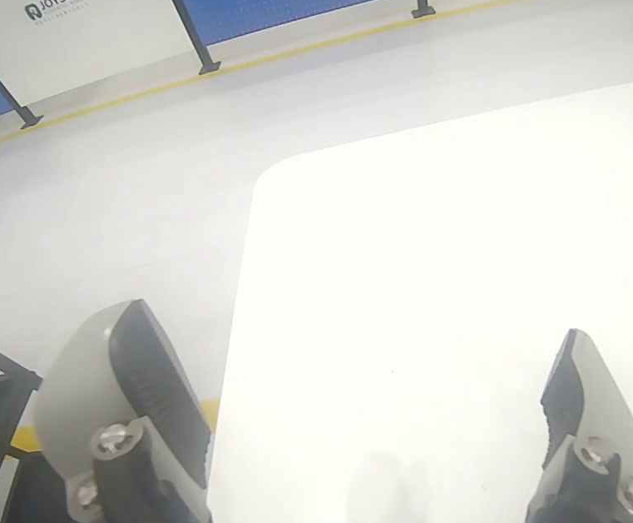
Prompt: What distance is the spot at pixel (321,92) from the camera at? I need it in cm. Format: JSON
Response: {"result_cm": 211.4}

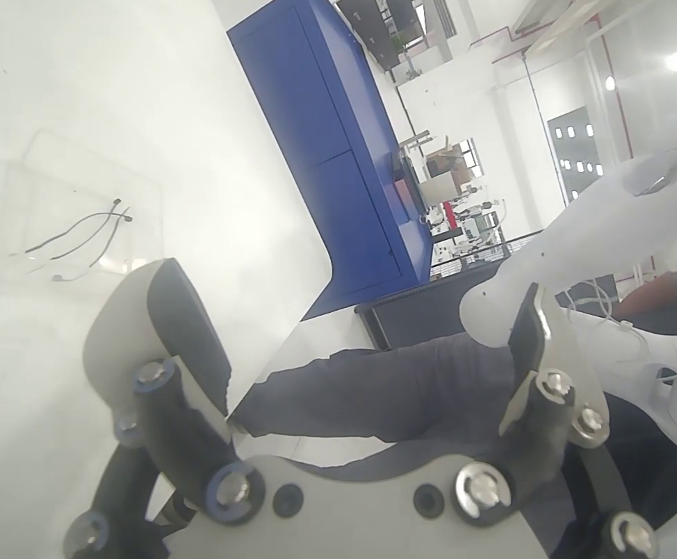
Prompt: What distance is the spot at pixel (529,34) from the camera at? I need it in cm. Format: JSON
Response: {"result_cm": 382.9}

